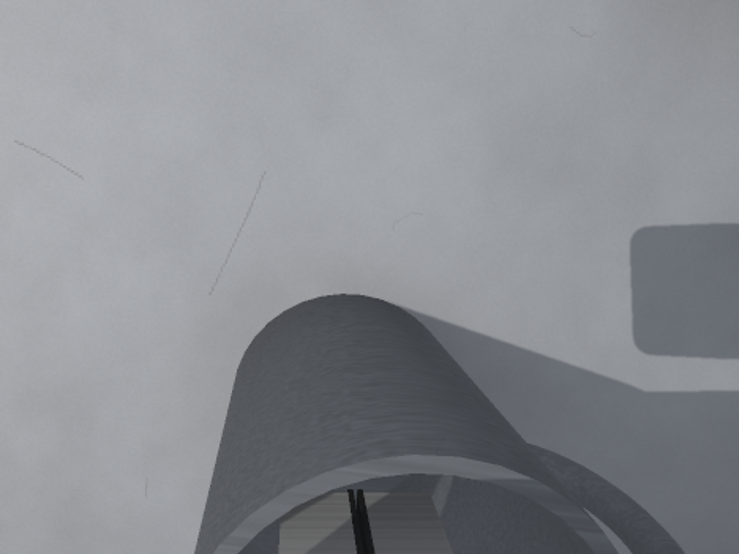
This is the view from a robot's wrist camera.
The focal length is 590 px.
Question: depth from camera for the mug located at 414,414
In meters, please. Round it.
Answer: Around 0.10 m.

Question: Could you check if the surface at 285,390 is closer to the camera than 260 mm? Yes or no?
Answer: Yes

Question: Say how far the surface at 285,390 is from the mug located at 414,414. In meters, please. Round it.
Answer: Straight line: 0.03 m.

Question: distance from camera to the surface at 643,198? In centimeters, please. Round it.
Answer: Estimated at 20 cm.

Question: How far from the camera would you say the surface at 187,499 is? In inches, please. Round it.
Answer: The depth is 8 in.

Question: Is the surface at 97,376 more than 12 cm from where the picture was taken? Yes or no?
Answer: Yes

